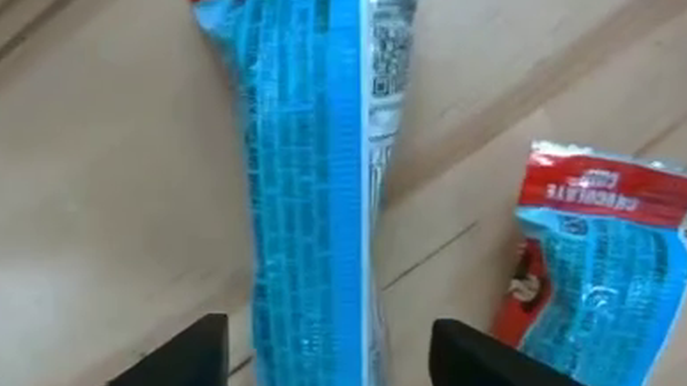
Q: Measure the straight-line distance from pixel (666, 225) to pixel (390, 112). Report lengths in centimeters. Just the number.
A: 5.7
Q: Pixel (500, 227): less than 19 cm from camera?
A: Yes
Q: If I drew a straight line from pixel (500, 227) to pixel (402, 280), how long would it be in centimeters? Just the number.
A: 2.6
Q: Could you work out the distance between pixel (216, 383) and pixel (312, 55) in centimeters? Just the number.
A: 5.4
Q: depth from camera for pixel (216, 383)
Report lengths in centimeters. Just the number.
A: 8.8
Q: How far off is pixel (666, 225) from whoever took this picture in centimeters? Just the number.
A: 11.2
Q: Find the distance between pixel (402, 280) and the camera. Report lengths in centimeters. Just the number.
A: 13.5
